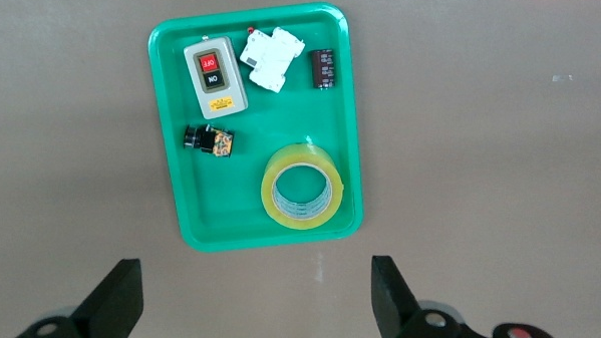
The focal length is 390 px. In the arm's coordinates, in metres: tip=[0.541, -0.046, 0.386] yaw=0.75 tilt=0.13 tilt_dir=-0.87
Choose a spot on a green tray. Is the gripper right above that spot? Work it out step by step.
Green tray: at (220, 203)
Where the gripper would land: (277, 101)
Error right in the image ≈ -0.089 m
Error up in the image ≈ -0.152 m
Image right, in the arm's axes = (cos(yaw), sin(yaw)) = (cos(0.75), sin(0.75)) = (0.732, 0.682)
Image up, in the arm's axes = (-sin(yaw), cos(yaw)) = (-0.682, 0.732)
Move = error right × image right + error up × image up = -0.089 × (0.732, 0.682) + (-0.152) × (-0.682, 0.732) = (0.039, -0.172) m
New position = tip + move = (0.541, -0.046) + (0.039, -0.172) = (0.580, -0.218) m
Length of the move = √(0.039² + (-0.172)²) = 0.176 m
Lined up (within 0.02 m)? 0.176 ≥ 0.02, so no
